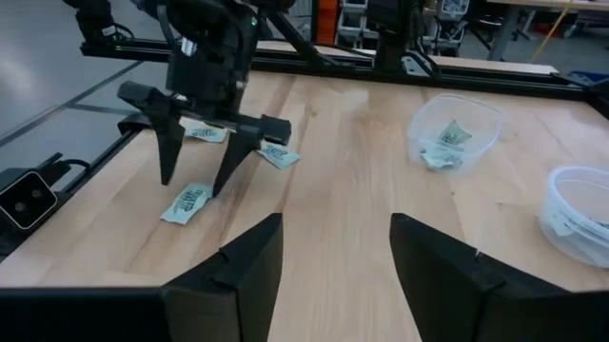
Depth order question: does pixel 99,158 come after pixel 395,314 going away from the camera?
Yep

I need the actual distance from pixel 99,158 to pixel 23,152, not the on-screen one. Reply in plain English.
About 189.5cm apart.

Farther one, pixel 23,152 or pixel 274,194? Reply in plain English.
Probably pixel 23,152.

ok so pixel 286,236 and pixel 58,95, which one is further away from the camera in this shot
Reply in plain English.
Pixel 58,95, by depth.

